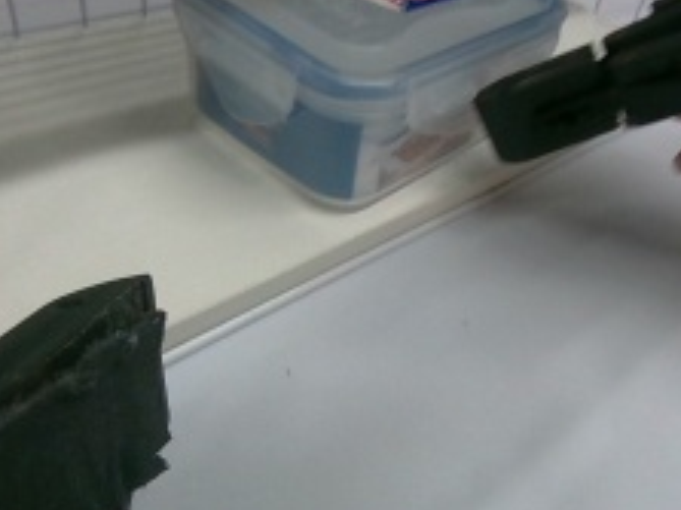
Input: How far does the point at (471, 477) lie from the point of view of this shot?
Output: Roughly 6.7 inches.
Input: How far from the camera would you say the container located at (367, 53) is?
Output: Roughly 7.8 inches.
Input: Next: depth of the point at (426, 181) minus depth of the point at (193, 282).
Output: Roughly 1.8 inches.
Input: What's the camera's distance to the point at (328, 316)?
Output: Roughly 8.2 inches.
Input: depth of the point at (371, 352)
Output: Roughly 7.8 inches.
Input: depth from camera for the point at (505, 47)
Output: Roughly 8.5 inches.
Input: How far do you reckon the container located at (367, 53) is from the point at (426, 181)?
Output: Roughly 2.2 inches.
